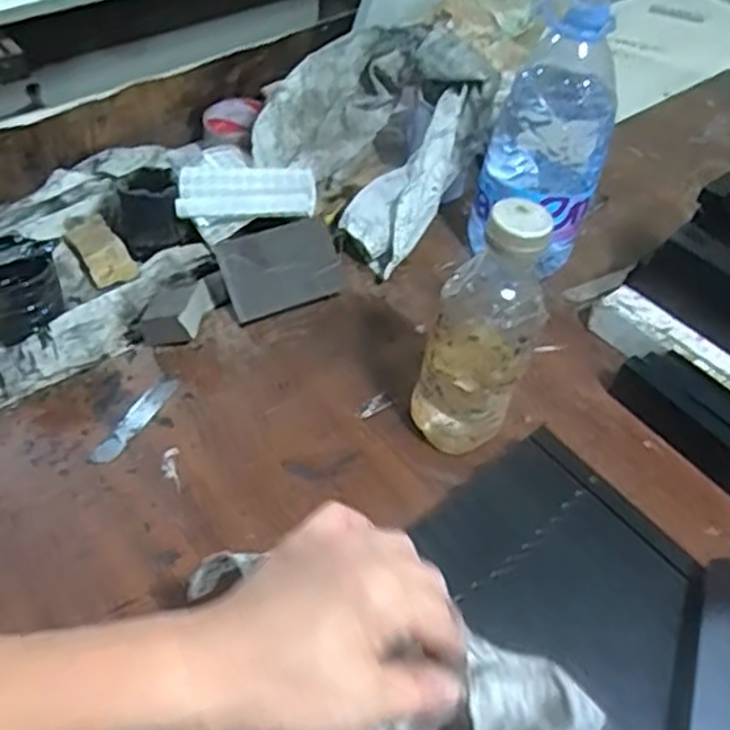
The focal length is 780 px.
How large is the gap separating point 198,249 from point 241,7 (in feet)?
3.691

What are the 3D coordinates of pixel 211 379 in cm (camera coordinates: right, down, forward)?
(-12.5, 1.2, 63.6)

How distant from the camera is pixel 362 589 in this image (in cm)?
30.3

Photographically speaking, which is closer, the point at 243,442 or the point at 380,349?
the point at 243,442

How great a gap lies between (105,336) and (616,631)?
1.504ft

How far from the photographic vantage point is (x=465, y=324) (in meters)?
0.595

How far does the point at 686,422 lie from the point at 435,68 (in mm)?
382

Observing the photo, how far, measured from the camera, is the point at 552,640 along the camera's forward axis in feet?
1.618

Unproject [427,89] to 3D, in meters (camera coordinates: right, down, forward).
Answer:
(0.060, -0.264, 0.749)

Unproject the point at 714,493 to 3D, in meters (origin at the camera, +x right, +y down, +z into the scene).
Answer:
(0.273, 0.100, 0.614)

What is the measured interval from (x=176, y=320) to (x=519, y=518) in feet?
1.038

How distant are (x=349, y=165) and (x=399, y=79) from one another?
3.89 inches

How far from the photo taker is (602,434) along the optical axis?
639mm

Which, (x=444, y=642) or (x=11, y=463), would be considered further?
(x=11, y=463)

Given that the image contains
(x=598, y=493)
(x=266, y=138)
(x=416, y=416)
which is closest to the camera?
(x=598, y=493)

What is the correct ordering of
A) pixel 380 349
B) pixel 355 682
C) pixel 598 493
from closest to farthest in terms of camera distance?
pixel 355 682 → pixel 598 493 → pixel 380 349

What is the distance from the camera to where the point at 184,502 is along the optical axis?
0.564 metres

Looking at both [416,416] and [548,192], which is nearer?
[416,416]

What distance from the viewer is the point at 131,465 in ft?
1.904

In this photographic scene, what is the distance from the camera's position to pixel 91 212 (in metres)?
0.759

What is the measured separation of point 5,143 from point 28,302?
0.602 ft

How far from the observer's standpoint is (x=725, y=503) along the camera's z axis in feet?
1.997

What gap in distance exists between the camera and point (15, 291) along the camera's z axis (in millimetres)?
615
